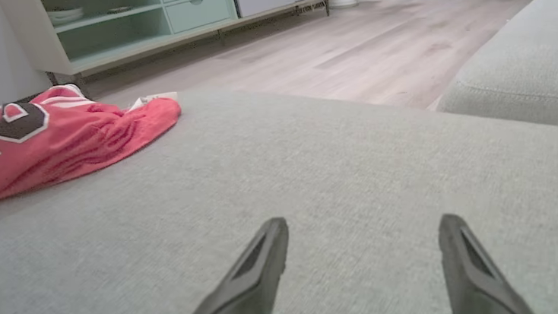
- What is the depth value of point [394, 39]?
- 2.175 metres.
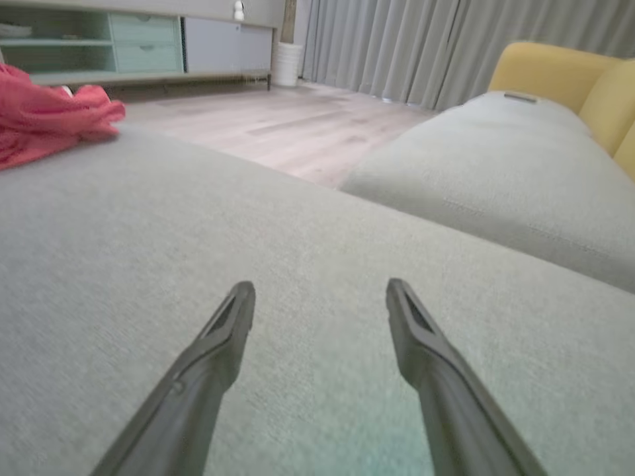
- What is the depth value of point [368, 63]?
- 3.630 metres.
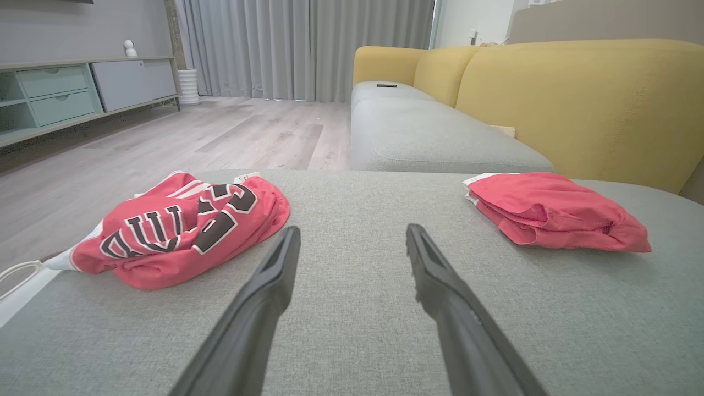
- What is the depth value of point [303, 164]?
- 1.575 metres.
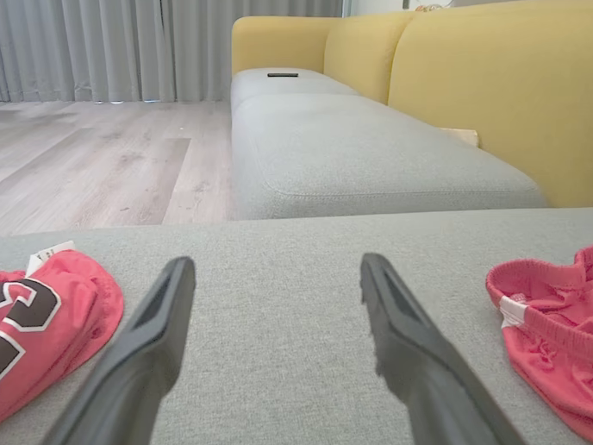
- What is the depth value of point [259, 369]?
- 0.280 metres.
